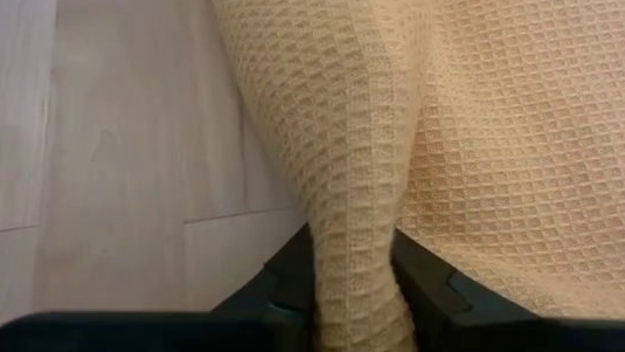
Give me the range from the camera to the spot at (585, 288). [cm]
10.7 cm

What's the camera's distance to the spot at (471, 273), in cm?
10.4 cm

How much distance separates the camera from the spot at (366, 232), in cm?
8.3 cm

